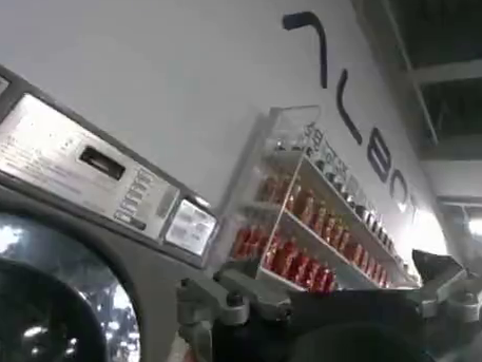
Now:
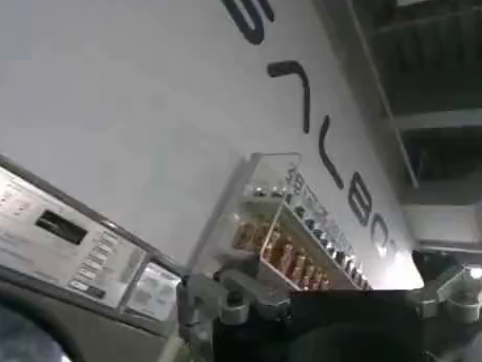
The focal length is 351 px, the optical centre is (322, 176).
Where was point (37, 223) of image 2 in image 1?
[81, 157]
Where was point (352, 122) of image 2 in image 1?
[371, 76]
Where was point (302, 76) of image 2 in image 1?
[318, 28]
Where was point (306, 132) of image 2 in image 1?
[324, 86]
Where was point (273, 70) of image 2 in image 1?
[288, 22]
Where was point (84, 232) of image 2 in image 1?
[123, 169]
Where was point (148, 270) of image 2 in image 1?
[182, 207]
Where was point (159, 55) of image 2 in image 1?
[174, 8]
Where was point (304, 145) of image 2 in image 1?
[322, 99]
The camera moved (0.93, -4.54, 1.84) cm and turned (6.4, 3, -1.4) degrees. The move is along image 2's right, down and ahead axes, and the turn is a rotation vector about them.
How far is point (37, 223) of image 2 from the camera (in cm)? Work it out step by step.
Match in image 1: (81, 157)
Lens distortion: small
Corrected for the turn = (81, 157) rotated by (-6.4, -3, 1.4) degrees = (53, 190)
Parallax in y = 190 - 223 = -33 px
Pixels from centre = 190 - 176 = 14 px
Depth = (focal length * move down - pixels from centre * move ahead) / parallax = (351 * (-4.54) - 14 * 1.84) / (-33) = (-1593.54 - 25.76) / (-33) = -1619.3 / (-33) = 49.1 cm
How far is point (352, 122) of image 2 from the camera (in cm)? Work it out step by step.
Match in image 1: (371, 76)
Lens distortion: small
Corrected for the turn = (371, 76) rotated by (-6.4, -3, 1.4) degrees = (353, 119)
Parallax in y = 119 - 122 = -3 px, too small to triangulate
Estimated depth ~ 361.5 cm
